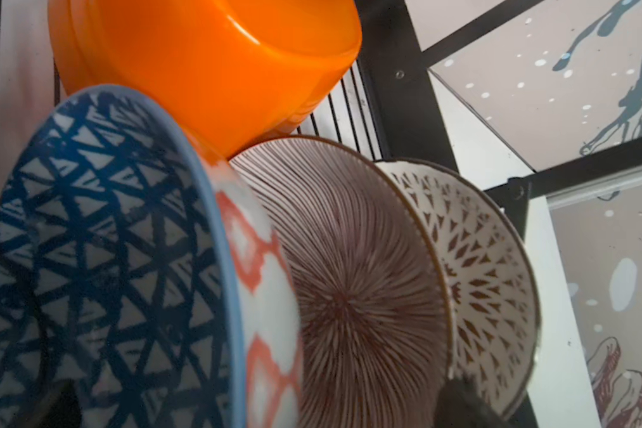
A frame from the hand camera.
Is the orange bowl @ (x=200, y=6)'s pixel x-coordinate less than half the image width? Return JSON. Answer: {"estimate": "yes"}
Suppose the orange bowl @ (x=200, y=6) and a cup placed at the exact middle of the image trade positions. Which way does the orange bowl @ (x=200, y=6) travel, left or right? Return JSON. Answer: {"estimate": "right"}
